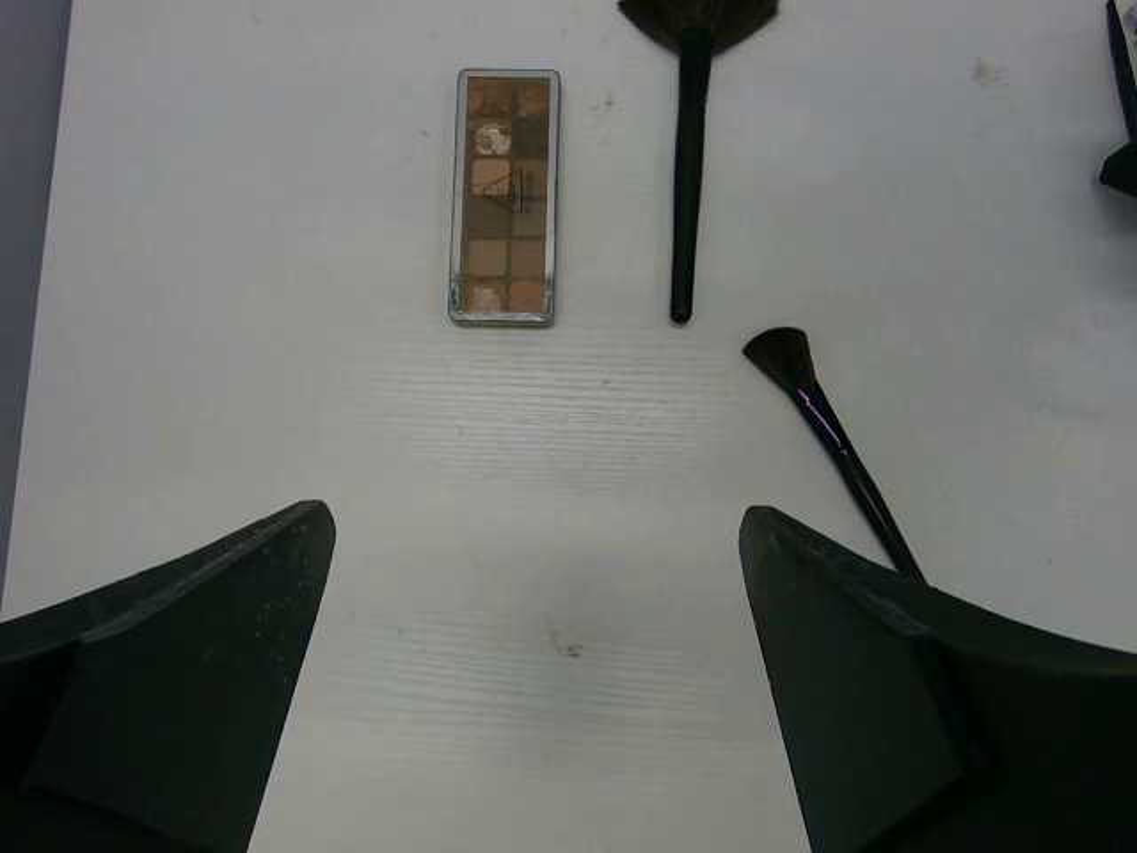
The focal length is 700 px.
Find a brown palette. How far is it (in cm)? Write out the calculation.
Pixel: (503, 247)
Edges: (501, 323), (507, 71)
Size in pixels = sqrt((507 - 501)^2 + (323 - 71)^2) = 252 px
Actual size ≈ 12.9 cm
Distance from the camera = focal length * actual size / size in pixels = 700 * 12.9 / 252 = 35.8 cm
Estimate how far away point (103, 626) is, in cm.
7.9
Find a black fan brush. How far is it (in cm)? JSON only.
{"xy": [697, 31], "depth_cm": 34.4}
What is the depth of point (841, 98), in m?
0.35
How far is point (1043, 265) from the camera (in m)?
0.34
